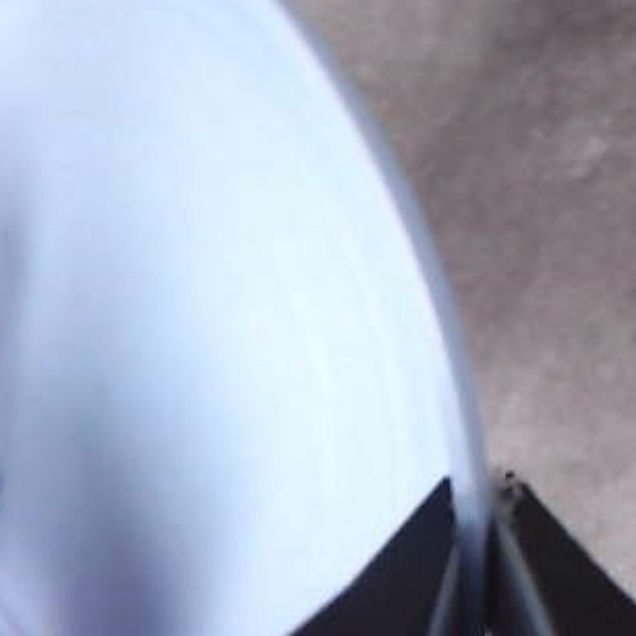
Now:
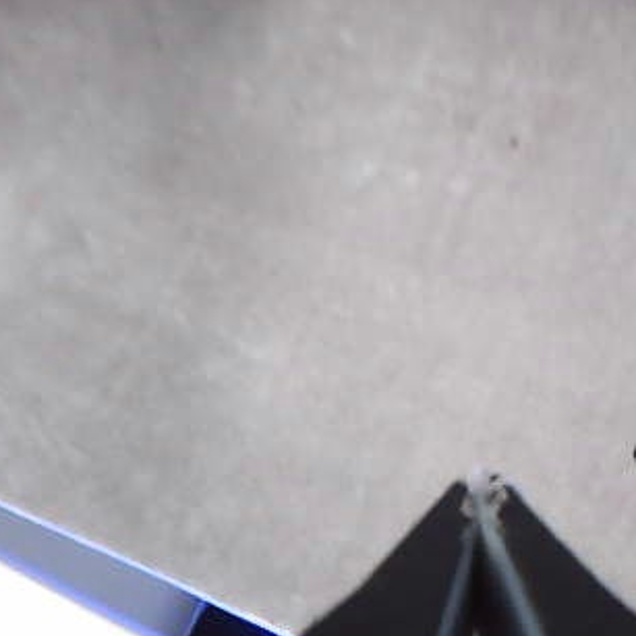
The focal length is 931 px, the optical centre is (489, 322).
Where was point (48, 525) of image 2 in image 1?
hidden
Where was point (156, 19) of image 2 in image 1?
out of view
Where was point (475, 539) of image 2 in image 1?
on the gripper
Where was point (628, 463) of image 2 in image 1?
out of view
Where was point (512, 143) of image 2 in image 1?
out of view
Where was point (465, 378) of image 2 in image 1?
out of view
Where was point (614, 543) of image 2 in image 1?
out of view
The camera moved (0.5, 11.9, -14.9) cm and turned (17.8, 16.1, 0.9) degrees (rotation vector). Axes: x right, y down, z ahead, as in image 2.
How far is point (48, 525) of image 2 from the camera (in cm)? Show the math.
In image 1: hidden, so can't triangulate
Estimated depth ≈ 45.3 cm
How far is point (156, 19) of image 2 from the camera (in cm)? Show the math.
In image 1: out of view, so can't triangulate
Estimated depth ≈ 52.2 cm
